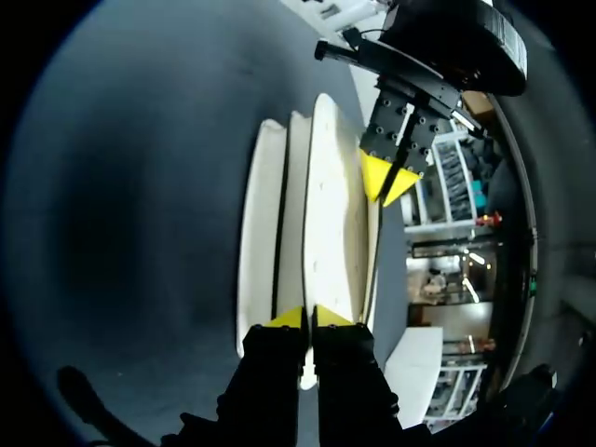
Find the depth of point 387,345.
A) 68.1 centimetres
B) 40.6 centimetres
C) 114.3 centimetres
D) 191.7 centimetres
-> B) 40.6 centimetres
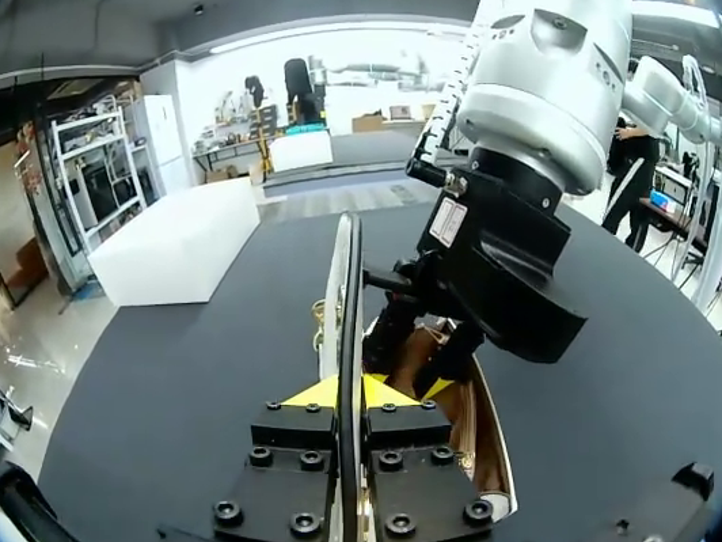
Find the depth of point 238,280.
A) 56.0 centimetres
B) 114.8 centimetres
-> A) 56.0 centimetres
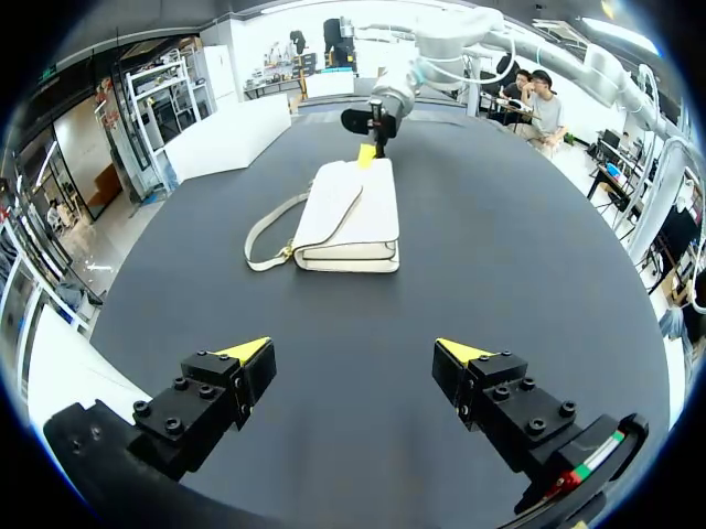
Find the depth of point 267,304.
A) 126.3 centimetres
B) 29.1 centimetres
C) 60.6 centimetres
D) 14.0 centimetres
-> B) 29.1 centimetres
